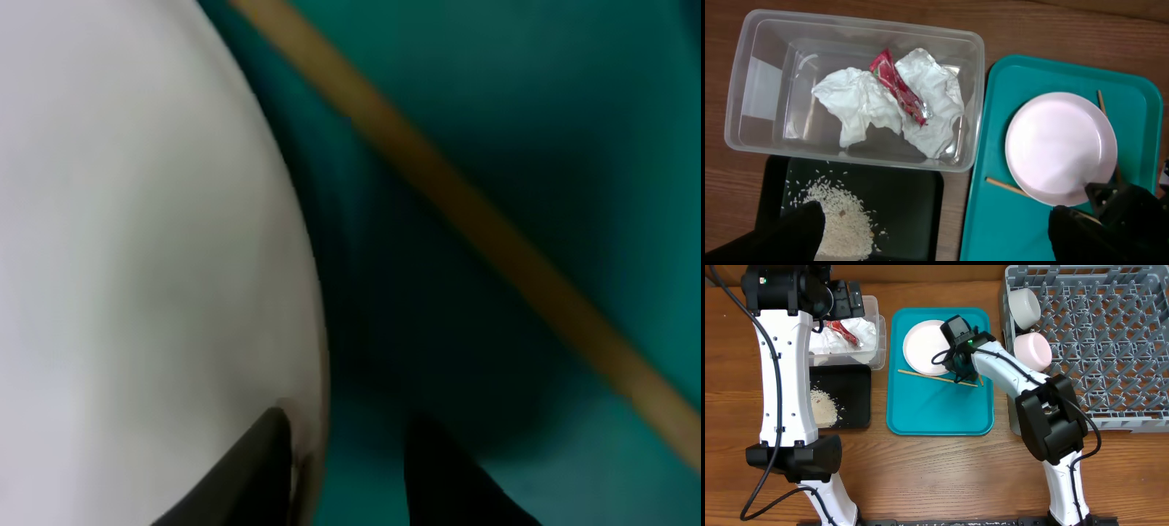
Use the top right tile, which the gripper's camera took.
Tell me which way, left or right, the TCP should go for the red sauce packet at pixel (898, 83).
[A] left
[B] right
Answer:
[A]
How far should the end effector advance along its axis to be level with the rice scraps at pixel (839, 216)?
[A] 8.3 inches
[B] 4.9 inches
[C] 14.2 inches
Answer:
[A]
How far forward is the black tray at pixel (916, 196), measured from the fingertips along where the gripper points?
[A] 9.2 inches
[B] 5.5 inches
Answer:
[A]
Determine whether the rice scraps at pixel (839, 216) is positioned to the right of the gripper in the frame.
[A] Yes
[B] No
Answer:
[B]
How far is it, along the gripper's heading, from the fingertips to the red sauce packet at pixel (898, 83)?
[A] 4.0 inches
[B] 19.1 inches
[C] 6.7 inches
[D] 11.3 inches
Answer:
[D]
What's the sideways correction so the jaws line up with the black tray at pixel (916, 196)?
[A] left by 1.5 inches
[B] right by 1.5 inches
Answer:
[A]
